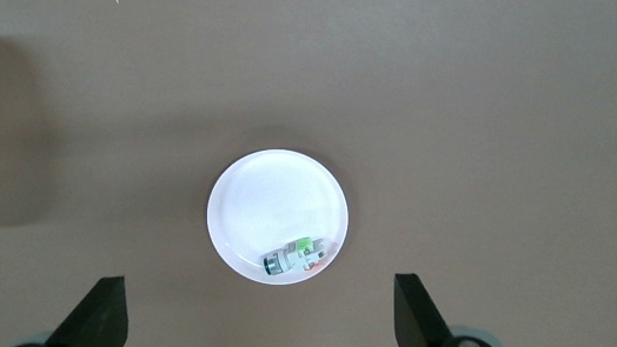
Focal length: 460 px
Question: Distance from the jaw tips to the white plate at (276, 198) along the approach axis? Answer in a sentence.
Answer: Moving straight along its axis, the tool tip reaches the level of the white plate at (276, 198) after 42.7 cm.

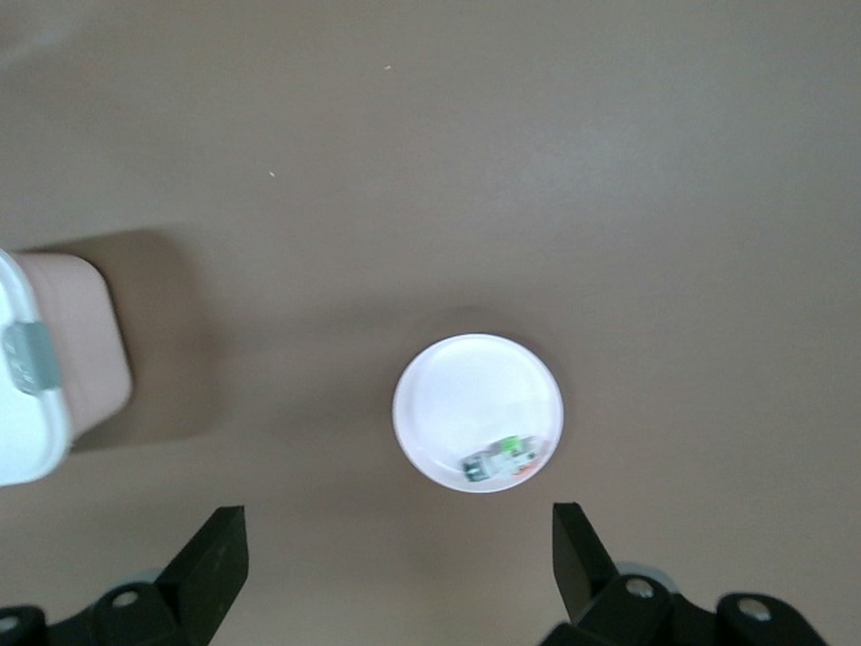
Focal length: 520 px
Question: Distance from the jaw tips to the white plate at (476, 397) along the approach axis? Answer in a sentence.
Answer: Moving straight along its axis, the tool tip reaches the level of the white plate at (476, 397) after 40.9 cm.

